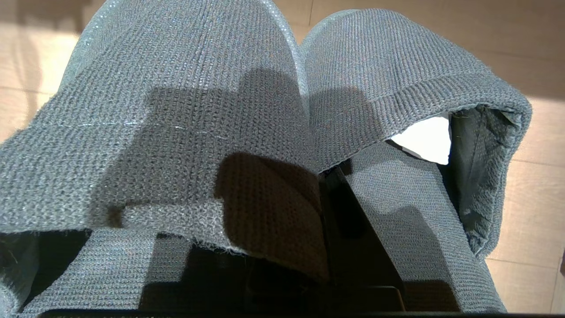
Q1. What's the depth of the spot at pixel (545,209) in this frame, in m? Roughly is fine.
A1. 0.53

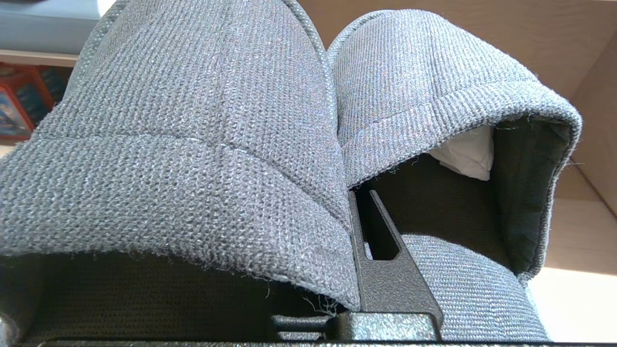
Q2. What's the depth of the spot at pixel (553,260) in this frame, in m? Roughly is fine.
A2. 0.83

